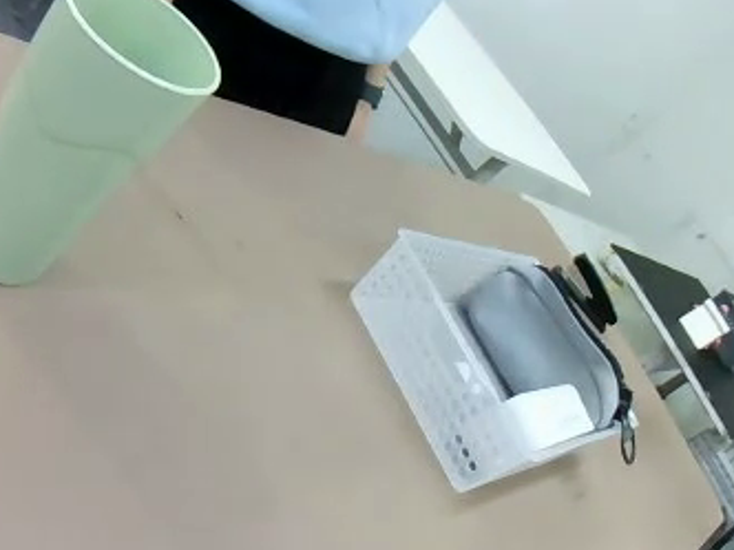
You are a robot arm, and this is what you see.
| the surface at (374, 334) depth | 65.3 centimetres. |
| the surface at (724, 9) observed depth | 314.3 centimetres. |
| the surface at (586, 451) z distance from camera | 82.8 centimetres. |
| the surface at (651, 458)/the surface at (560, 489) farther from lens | The surface at (651, 458). |
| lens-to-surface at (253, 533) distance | 42.9 centimetres. |
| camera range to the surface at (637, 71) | 329.3 centimetres. |
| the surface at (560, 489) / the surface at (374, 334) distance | 24.9 centimetres. |
